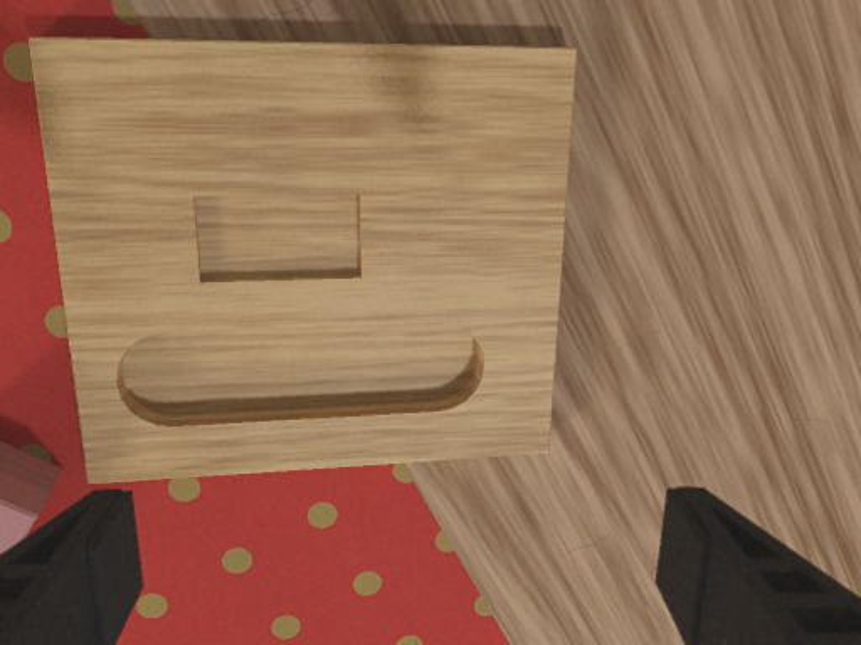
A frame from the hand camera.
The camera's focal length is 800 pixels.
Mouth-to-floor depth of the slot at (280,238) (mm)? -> 4 mm
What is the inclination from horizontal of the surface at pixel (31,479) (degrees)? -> 90°
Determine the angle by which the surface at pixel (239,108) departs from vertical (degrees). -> 90°
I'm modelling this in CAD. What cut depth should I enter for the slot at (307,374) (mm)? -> 8 mm
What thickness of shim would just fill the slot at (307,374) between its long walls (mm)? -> 28 mm
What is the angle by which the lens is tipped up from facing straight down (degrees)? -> 21°
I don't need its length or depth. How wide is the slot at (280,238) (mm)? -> 23 mm
